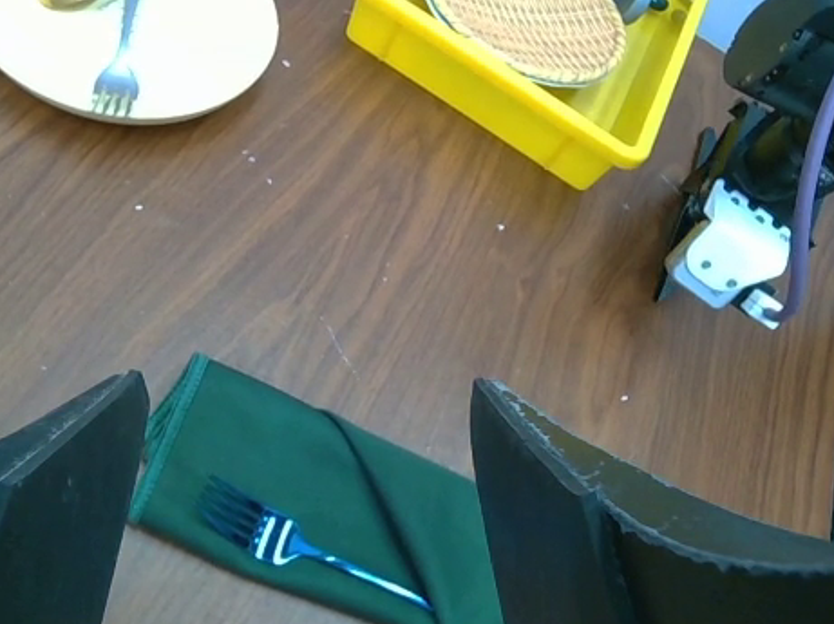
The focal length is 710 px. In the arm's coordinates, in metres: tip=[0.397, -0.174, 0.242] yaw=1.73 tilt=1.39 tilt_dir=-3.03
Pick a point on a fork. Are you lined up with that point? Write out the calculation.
Fork: at (243, 520)
Going straight down, the gripper lands at: (203, 565)
Error right in the image ≈ 0.016 m
Error up in the image ≈ 0.021 m
Image right, in the arm's axes = (cos(yaw), sin(yaw)) = (cos(1.73), sin(1.73)) = (-0.159, 0.987)
Image up, in the arm's axes = (-sin(yaw), cos(yaw)) = (-0.987, -0.159)
Move = error right * image right + error up * image up = 0.016 * (-0.159, 0.987) + 0.021 * (-0.987, -0.159) = (-0.023, 0.012) m
Goal = tip + move = (0.397, -0.174) + (-0.023, 0.012) = (0.374, -0.162) m
Length of the move = sqrt((-0.023)^2 + 0.012^2) = 0.026 m
Lined up (within 0.02 m)? 0.026 >= 0.02, so no
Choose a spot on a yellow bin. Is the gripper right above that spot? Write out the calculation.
Yellow bin: at (583, 131)
Going straight down, the gripper lands at: (203, 565)
Error right in the image ≈ 0.224 m
Error up in the image ≈ 0.276 m
Image right, in the arm's axes = (cos(yaw), sin(yaw)) = (cos(1.73), sin(1.73)) = (-0.159, 0.987)
Image up, in the arm's axes = (-sin(yaw), cos(yaw)) = (-0.987, -0.159)
Move = error right * image right + error up * image up = 0.224 * (-0.159, 0.987) + 0.276 * (-0.987, -0.159) = (-0.308, 0.177) m
Goal = tip + move = (0.397, -0.174) + (-0.308, 0.177) = (0.089, 0.003) m
Length of the move = sqrt((-0.308)^2 + 0.177^2) = 0.355 m
Lined up (within 0.02 m)? 0.355 >= 0.02, so no
